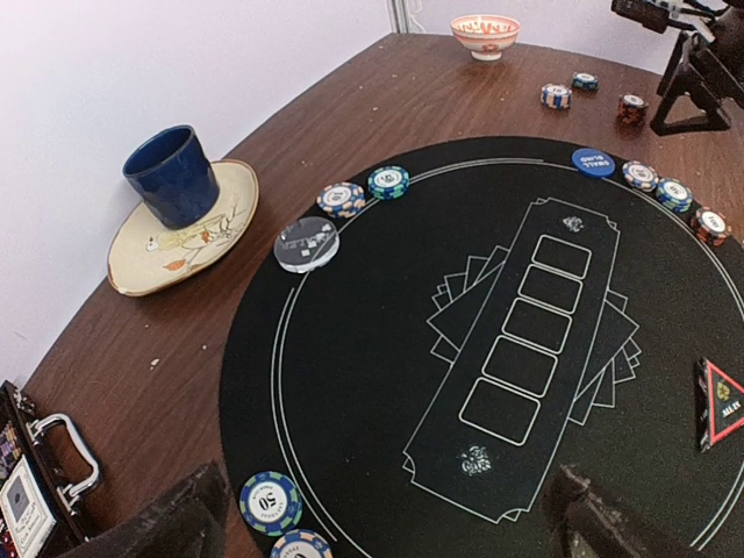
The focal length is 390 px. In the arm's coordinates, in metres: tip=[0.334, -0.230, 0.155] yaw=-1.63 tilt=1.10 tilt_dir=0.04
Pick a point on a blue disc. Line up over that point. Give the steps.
Blue disc: at (593, 163)
Spot straight below the gripper: (429, 525)
Gap right in the image ≈ 0.194 m
Gap up in the image ≈ 0.310 m
Image right, in the arm's axes = (cos(yaw), sin(yaw)) = (cos(-1.63), sin(-1.63)) = (-0.059, -0.998)
Image up, in the arm's axes = (-sin(yaw), cos(yaw)) = (0.998, -0.059)
Move = gap right · image right + gap up · image up = 0.194 · (-0.059, -0.998) + 0.310 · (0.998, -0.059) = (0.298, -0.212) m
Goal = tip + move = (0.334, -0.230) + (0.298, -0.212) = (0.632, -0.442) m
Distance to move = √(0.298² + (-0.212)²) = 0.366 m
Lined up already (within 0.02 m)? 0.366 ≥ 0.02, so no
